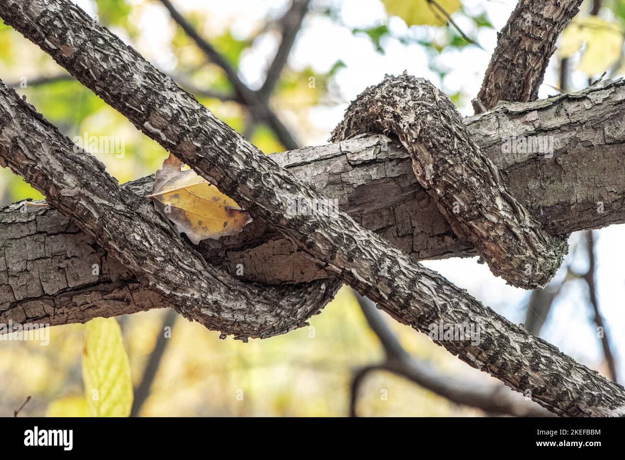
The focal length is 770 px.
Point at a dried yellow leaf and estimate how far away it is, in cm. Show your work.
Location: (195, 203)
Endpoints: (156, 177), (238, 232)
Apparent size = √((238 − 156)² + (232 − 177)²) = 99 px
Real size ≈ 6.0 cm
Depth = focal length × real size / apparent size = 770 × 6.0 / 99 = 46.7 cm
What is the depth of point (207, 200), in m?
0.465
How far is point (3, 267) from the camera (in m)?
0.469
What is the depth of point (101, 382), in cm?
47.0
